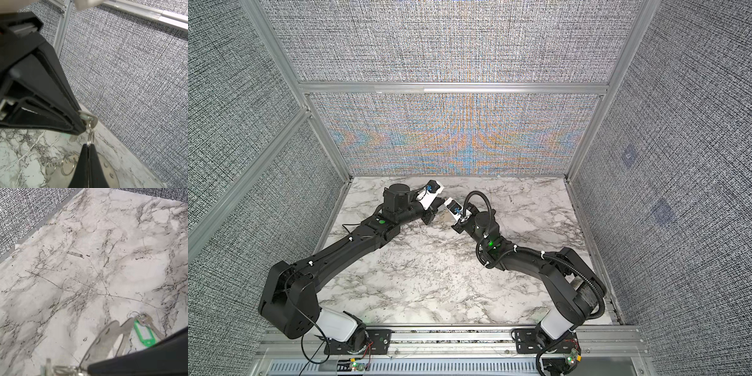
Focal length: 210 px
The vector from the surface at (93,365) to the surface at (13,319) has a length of 33.6 cm.
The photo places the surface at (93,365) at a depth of 10.2 cm.
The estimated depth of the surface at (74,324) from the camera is 39.4 cm.
